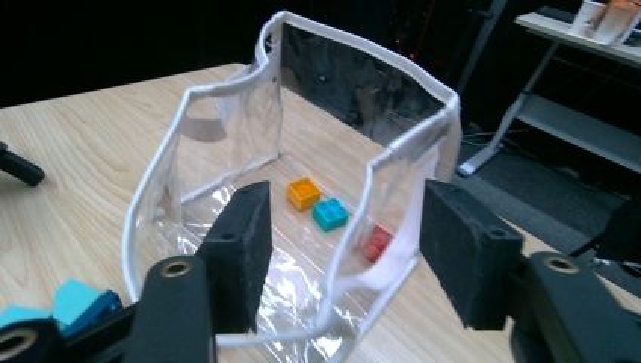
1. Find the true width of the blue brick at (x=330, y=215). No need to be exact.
Something like 40 millimeters.
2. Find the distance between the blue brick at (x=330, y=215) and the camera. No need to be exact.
Estimated at 382 millimeters.
